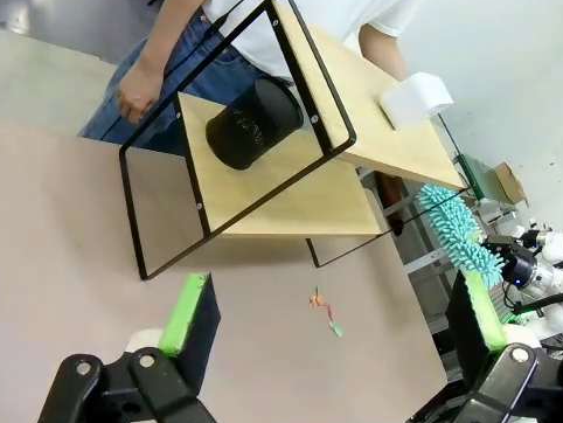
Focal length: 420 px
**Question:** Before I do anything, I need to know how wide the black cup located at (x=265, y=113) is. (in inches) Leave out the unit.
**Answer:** 2.9

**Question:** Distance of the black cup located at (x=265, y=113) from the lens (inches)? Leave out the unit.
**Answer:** 19.2

